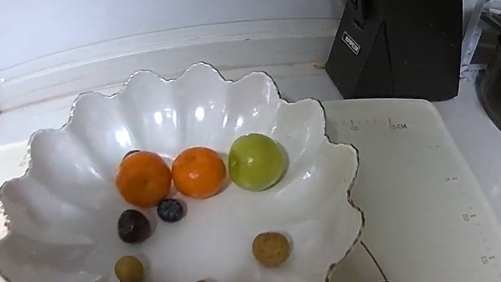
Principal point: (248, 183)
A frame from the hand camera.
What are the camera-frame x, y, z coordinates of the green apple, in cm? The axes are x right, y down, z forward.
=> (0.2, -2.5, 27.4)
